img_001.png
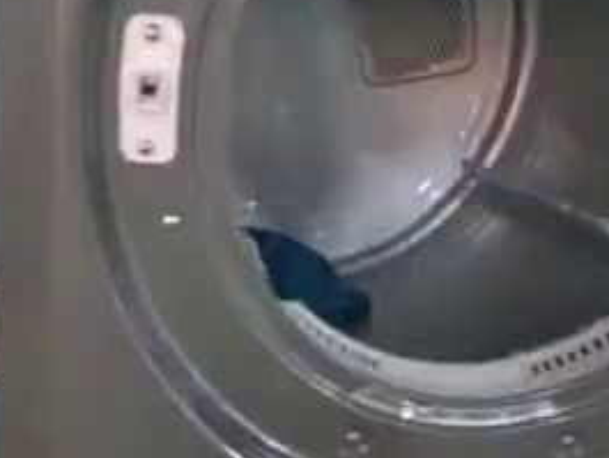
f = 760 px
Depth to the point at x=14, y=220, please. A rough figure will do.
0.04 m.
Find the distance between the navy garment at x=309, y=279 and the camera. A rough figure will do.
0.09 m.
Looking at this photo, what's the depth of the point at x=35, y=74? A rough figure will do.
0.04 m.
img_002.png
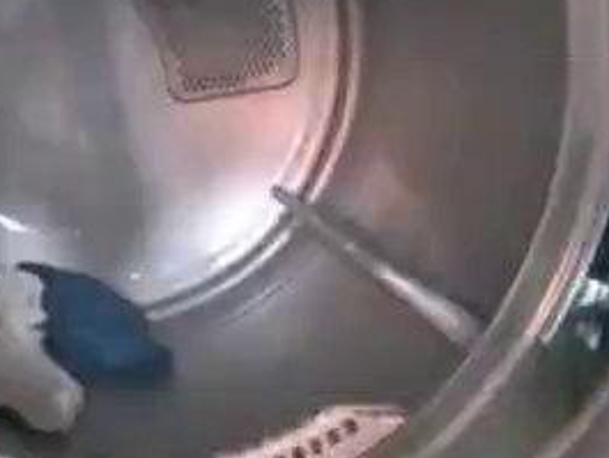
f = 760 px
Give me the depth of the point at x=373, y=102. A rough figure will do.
0.08 m.
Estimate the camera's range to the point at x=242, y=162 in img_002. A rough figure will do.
0.08 m.
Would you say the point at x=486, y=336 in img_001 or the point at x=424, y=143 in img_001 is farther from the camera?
The point at x=424, y=143 in img_001.
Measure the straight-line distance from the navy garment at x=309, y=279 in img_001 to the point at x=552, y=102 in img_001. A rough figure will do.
0.03 m.
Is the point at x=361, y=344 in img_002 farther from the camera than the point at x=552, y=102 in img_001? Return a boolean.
False
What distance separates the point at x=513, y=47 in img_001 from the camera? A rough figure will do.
0.10 m.
